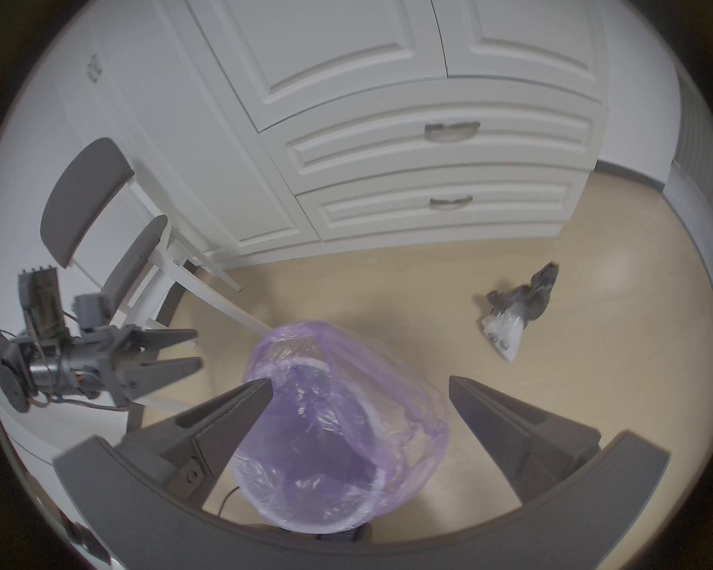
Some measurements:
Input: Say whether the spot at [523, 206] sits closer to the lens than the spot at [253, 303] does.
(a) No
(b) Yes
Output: (b)
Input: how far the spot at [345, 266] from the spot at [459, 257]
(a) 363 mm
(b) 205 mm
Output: (a)
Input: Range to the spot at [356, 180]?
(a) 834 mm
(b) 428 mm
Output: (b)
